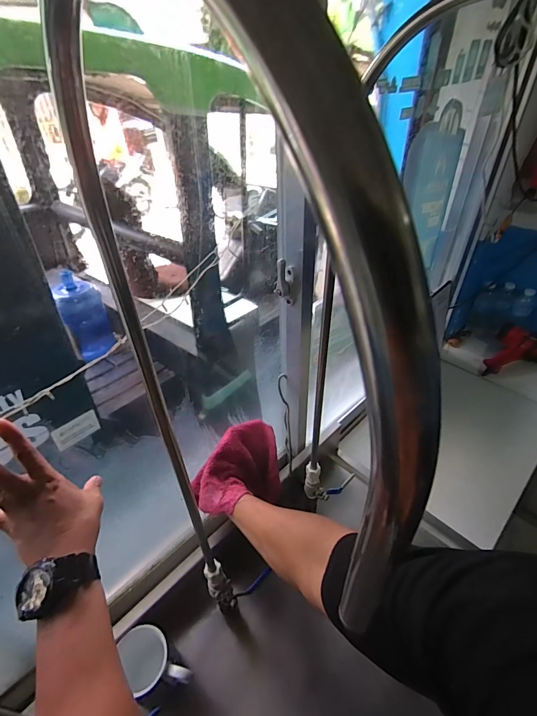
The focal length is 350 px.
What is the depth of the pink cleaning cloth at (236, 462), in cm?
68.6
